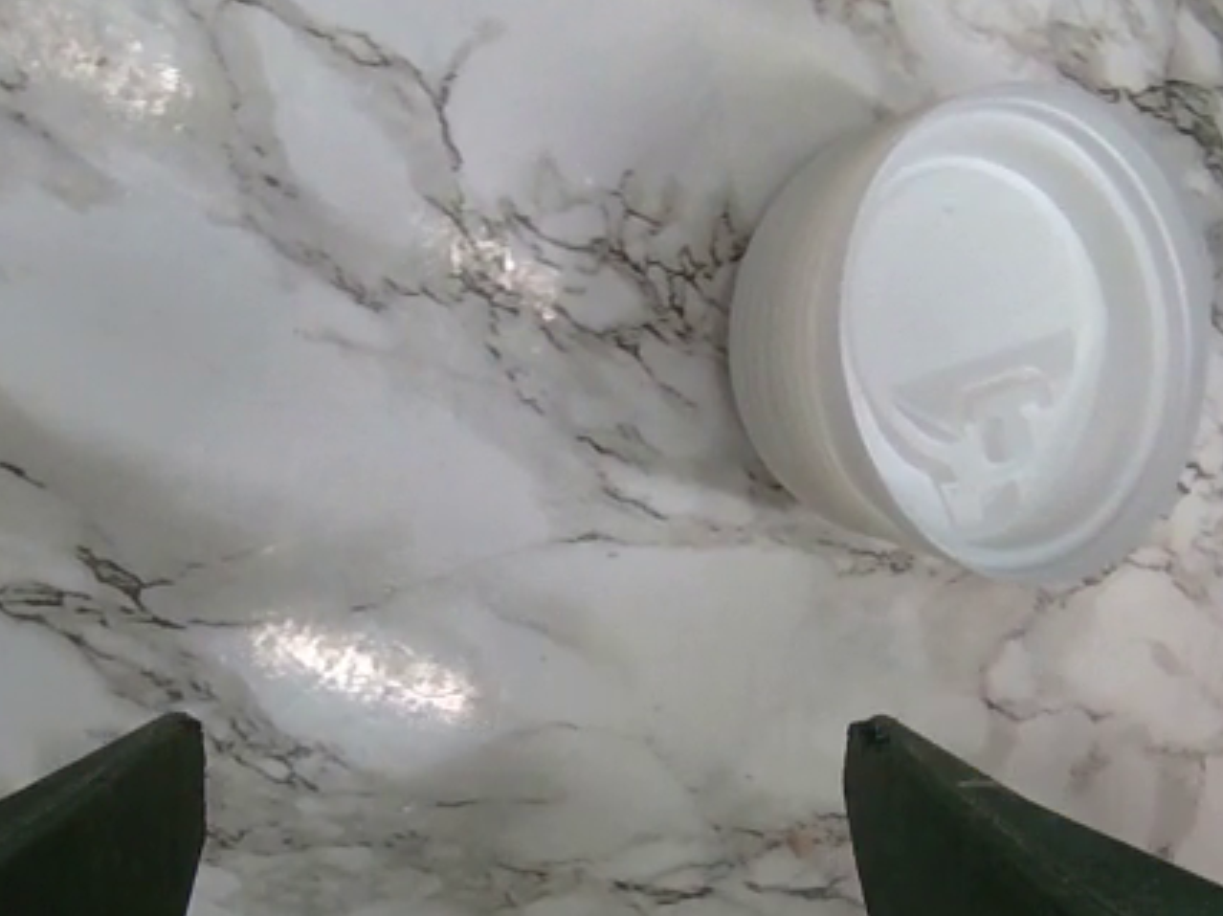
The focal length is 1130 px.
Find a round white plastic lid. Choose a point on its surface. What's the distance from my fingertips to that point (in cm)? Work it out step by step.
Where the fingertips would meet: at (525, 738), depth ≈ 14.9 cm
Round white plastic lid: at (983, 323), depth ≈ 22.3 cm
Ahead = object depth - fingertip depth = 22.3 - 14.9 = 7.4 cm
Right of the fingertips ≈ 8.8 cm
Down from the fingertips ≈ -7.3 cm
Total distance = sqrt(ahead^2 + right^2 + down^2) = sqrt(7.4^2 + 8.8^2 + (-7.3)^2) = 13.6 cm
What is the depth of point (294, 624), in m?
0.233
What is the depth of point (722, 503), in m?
0.266
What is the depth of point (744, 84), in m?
0.237
